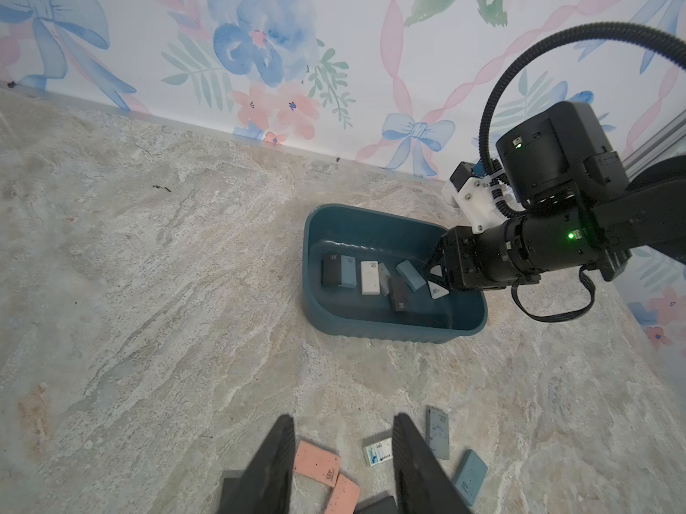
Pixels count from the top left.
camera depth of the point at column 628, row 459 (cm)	39
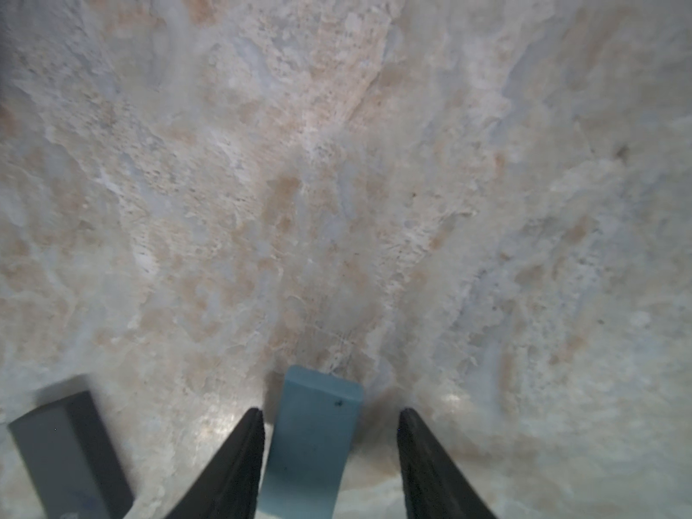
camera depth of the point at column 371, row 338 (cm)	10
